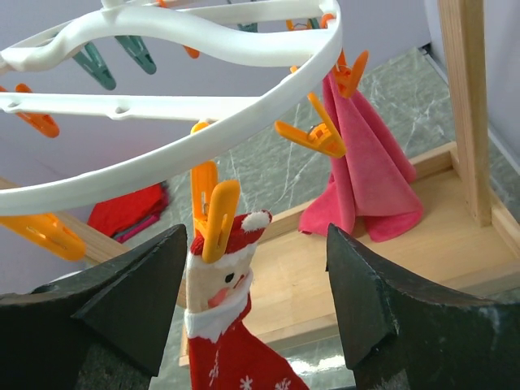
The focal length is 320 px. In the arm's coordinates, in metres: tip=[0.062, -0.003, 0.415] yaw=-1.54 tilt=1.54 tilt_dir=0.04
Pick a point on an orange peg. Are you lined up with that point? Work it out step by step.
Orange peg: at (212, 214)
Going straight down, the gripper lands at: (414, 368)
Gap right in the image ≈ -0.021 m
Gap up in the image ≈ 0.013 m
Image right, in the arm's axes = (cos(yaw), sin(yaw)) = (cos(-1.54), sin(-1.54)) = (0.031, -1.000)
Image up, in the arm's axes = (-sin(yaw), cos(yaw)) = (1.000, 0.031)
Move = gap right × image right + gap up × image up = -0.021 × (0.031, -1.000) + 0.013 × (1.000, 0.031) = (0.012, 0.021) m
Target = tip + move = (0.062, -0.003) + (0.012, 0.021) = (0.074, 0.018) m
Distance to move = √(0.012² + 0.021²) = 0.024 m
Lined up (within 0.02 m)? 0.024 ≥ 0.02, so no
